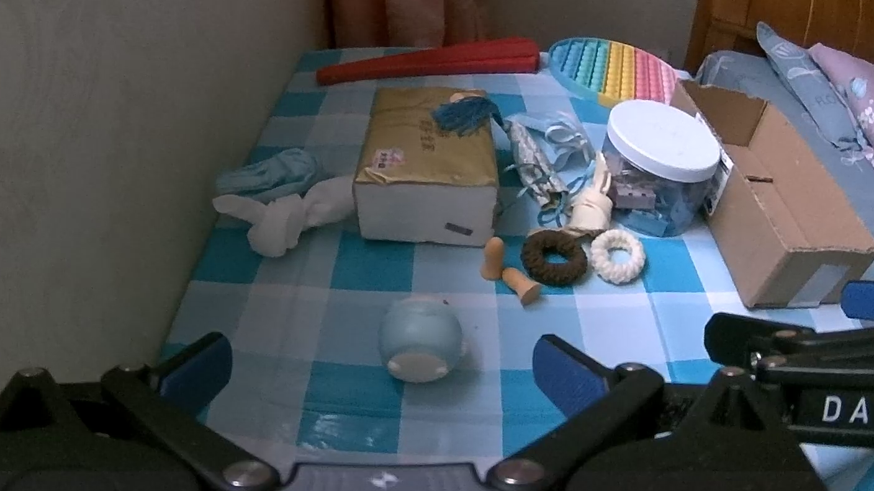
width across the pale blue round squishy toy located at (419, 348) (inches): 2
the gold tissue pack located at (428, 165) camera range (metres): 0.31
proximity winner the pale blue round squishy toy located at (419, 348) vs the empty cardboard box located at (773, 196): pale blue round squishy toy
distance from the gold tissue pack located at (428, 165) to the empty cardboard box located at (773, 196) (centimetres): 37
